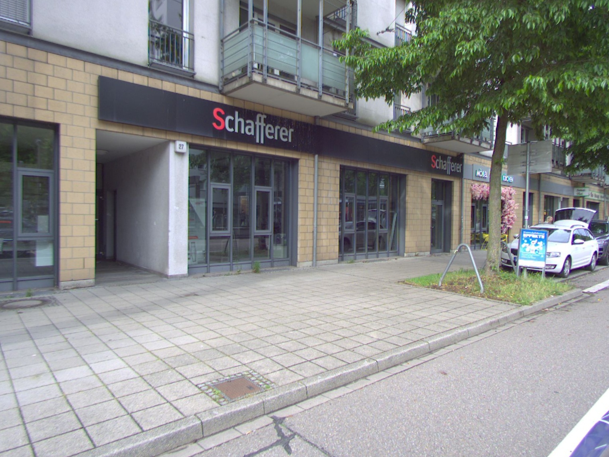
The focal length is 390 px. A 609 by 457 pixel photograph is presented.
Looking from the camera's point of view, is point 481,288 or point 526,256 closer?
point 481,288

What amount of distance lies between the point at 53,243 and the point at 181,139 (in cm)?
327

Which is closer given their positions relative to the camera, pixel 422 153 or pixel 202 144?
pixel 202 144

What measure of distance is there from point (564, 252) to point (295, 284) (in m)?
8.18

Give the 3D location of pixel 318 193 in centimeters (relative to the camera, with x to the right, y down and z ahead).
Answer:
(41, -99, 1156)

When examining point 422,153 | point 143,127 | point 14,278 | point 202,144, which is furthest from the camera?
point 422,153

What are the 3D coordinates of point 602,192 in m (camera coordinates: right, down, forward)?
(24.13, -2.83, 32.66)

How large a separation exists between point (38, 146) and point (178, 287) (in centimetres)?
539

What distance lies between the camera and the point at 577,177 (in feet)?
90.3

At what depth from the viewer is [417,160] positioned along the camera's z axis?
576 inches

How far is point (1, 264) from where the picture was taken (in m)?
8.41

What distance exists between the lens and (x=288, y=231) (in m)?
11.4

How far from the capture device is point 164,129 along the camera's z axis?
27.3ft

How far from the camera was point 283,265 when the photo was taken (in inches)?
444

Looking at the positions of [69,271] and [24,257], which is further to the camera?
[24,257]

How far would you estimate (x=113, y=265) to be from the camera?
35.1ft

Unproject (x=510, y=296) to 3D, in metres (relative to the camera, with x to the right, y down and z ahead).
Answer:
(3.96, 1.26, 7.70)

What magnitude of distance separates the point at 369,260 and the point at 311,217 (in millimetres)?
2803

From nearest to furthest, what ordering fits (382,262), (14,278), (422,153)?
(14,278), (382,262), (422,153)

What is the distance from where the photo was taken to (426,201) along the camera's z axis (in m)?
15.4

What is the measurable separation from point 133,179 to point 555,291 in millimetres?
10361

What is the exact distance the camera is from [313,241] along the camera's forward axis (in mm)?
11437

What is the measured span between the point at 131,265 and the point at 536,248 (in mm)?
10277
